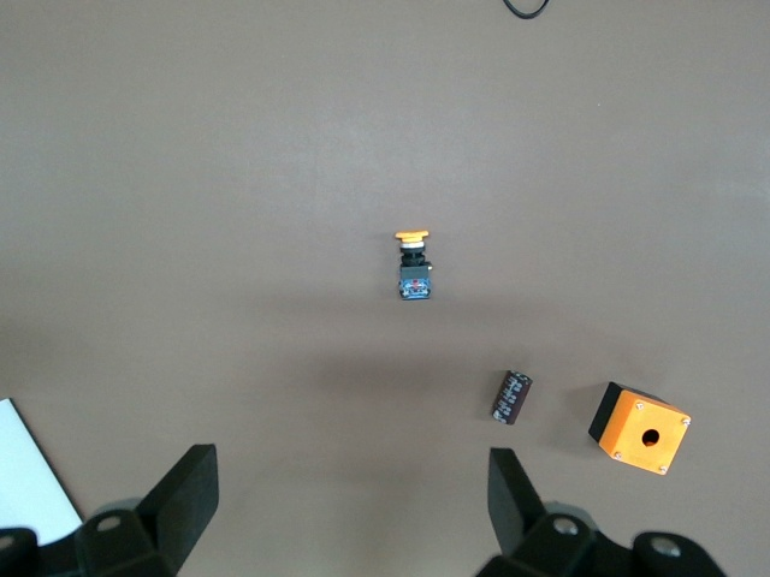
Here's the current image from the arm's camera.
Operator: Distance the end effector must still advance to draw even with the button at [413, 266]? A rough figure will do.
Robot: around 0.39 meters
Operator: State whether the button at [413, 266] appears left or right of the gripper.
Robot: right
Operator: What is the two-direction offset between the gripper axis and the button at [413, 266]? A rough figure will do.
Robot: right by 0.04 meters and up by 0.04 meters
